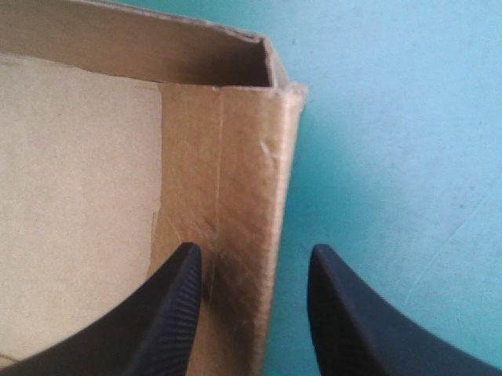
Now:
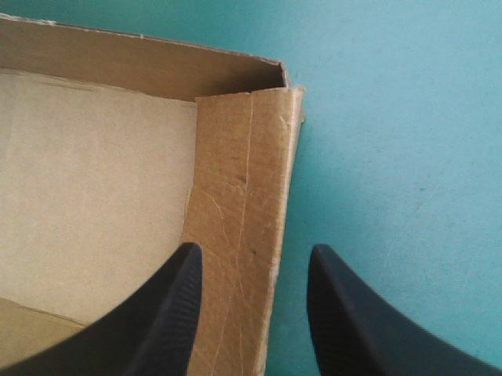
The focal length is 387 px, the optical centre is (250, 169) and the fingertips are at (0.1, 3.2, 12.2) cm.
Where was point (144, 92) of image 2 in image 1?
[81, 66]
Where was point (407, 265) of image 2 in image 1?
[435, 304]
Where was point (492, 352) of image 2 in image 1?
out of view
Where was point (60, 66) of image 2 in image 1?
out of view
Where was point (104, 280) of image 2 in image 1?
[47, 313]
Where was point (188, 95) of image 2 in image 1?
[142, 73]
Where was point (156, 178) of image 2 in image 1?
[105, 186]
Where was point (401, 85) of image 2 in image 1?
[441, 59]
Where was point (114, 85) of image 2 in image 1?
[40, 58]
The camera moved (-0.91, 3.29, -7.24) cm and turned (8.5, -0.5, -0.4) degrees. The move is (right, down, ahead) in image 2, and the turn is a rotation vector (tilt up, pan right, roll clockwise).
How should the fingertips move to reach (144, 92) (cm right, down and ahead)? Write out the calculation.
Match in image 1: (81, 66)
Lens distortion: small
With the camera's turn undone = (81, 66) rotated by (-8.5, 0.5, 0.4) degrees = (90, 125)
Shift in x = 90 - 144 = -54 px
Pixels from centre = 90 - 250 = -160 px
Depth = (focal length × move right - pixels from centre × move ahead) / shift = (387 × (-0.91) - (-160) × (-7.24)) / (-54) = (-352.17 - 1158.4) / (-54) = -1510.57 / (-54) = 28.0 cm
Right of the camera = (x - centre x) × depth / focal length = (144 - 250) × 28.0 / 387 = -7.7 cm
Down from the camera = (y - centre y) × depth / focal length = (92 - 169) × 28.0 / 387 = -5.6 cm
From the fingertips = (right, down, depth) - fingertips = (-7.7, -5.6, 28.0) - (0.1, 3.2, 12.2) = (-7.8, -8.8, 15.8) cm
Between the fingers? no
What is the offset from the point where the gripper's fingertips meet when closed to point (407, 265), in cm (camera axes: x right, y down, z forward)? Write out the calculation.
Match in image 1: (435, 304)
Lens distortion: small
With the camera's turn undone = (435, 304) rotated by (-8.5, 0.5, 0.4) degrees = (451, 375)
Shift in y = 375 - 265 = 110 px
Pixels from centre = 375 - 169 = 206 px
Depth = (focal length × move down - pixels from centre × move ahead) / shift = (387 × 3.29 - 206 × (-7.24)) / 110 = (1273.23 - (-1491.44)) / 110 = 2764.67 / 110 = 25.1 cm
Right of the camera = (x - centre x) × depth / focal length = (407 - 250) × 25.1 / 387 = 10.2 cm
Down from the camera = (y - centre y) × depth / focal length = (265 - 169) × 25.1 / 387 = 6.2 cm
From the fingertips = (right, down, depth) - fingertips = (10.2, 6.2, 25.1) - (0.1, 3.2, 12.2) = (10.1, 3.0, 12.9) cm
Between the fingers? no
